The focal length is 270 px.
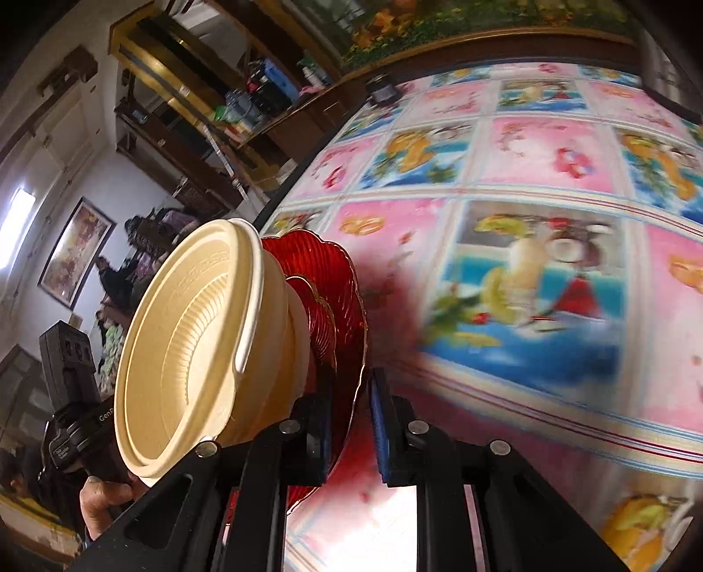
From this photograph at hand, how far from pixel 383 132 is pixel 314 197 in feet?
0.483

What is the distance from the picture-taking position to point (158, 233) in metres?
2.375

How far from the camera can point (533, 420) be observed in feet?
0.326

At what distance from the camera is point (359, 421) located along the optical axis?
154 millimetres

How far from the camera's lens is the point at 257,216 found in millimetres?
426

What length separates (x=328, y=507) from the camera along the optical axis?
132mm

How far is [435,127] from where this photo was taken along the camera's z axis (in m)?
0.271

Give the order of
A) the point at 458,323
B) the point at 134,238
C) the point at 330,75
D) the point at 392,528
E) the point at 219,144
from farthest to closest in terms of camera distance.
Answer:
1. the point at 134,238
2. the point at 219,144
3. the point at 330,75
4. the point at 458,323
5. the point at 392,528

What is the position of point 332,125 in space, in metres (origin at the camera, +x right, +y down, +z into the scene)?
(-0.078, -0.984, 1.253)

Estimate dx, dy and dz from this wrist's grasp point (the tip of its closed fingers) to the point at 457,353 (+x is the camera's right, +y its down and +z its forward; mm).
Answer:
(61, -8, 13)

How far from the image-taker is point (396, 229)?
220mm

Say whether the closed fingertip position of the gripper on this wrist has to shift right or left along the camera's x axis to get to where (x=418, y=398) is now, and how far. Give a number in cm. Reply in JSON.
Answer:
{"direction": "right", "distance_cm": 3.9}

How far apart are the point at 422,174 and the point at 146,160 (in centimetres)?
495.6

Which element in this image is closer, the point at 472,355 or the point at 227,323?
the point at 227,323

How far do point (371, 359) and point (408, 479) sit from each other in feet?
0.361

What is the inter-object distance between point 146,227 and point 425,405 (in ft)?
10.438

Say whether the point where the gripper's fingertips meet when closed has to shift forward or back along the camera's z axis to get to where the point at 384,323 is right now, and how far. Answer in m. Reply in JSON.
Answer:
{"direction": "forward", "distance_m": 0.053}

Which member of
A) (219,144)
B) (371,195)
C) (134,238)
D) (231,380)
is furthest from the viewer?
(134,238)

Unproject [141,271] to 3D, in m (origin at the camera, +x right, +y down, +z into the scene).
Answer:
(-2.691, -0.427, 2.763)

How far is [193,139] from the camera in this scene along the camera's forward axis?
3189mm

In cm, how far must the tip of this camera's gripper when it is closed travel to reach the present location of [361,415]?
4.1

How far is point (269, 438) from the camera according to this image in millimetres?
71

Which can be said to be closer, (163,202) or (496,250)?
(496,250)

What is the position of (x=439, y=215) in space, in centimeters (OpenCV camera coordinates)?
(7.4, -7.0, 19.9)

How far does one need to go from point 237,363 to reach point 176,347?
14.1 cm

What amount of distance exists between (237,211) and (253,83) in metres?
2.024

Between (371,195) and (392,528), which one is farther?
(371,195)
